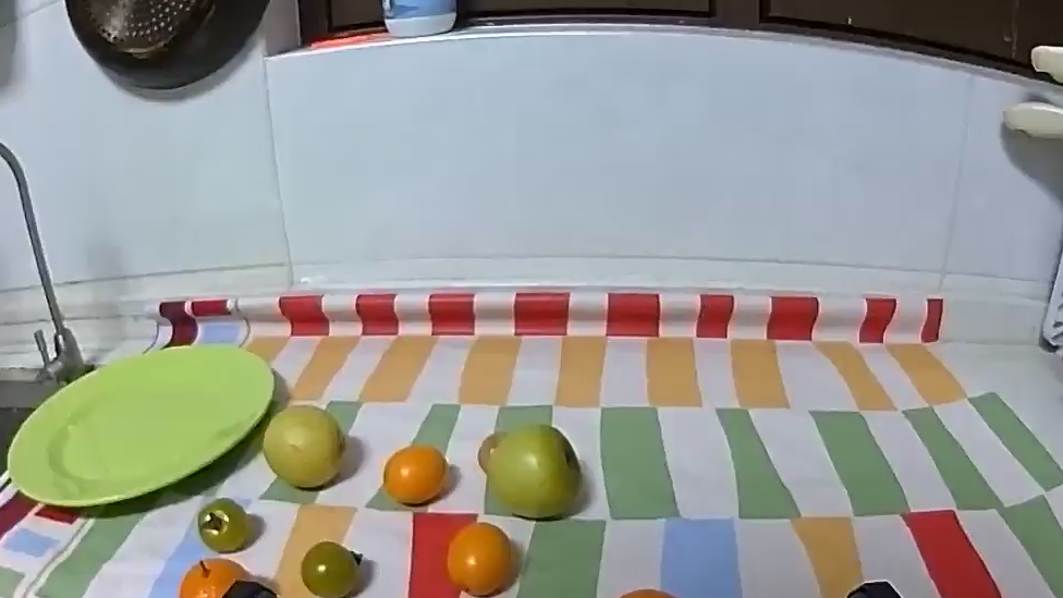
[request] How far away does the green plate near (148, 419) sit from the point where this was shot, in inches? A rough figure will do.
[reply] 17 inches from the camera.
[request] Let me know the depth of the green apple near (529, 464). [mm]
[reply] About 340 millimeters.
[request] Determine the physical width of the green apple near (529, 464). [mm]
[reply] About 47 millimeters across.
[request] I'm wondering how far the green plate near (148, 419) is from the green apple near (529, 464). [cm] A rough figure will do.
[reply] Roughly 31 centimeters in a straight line.
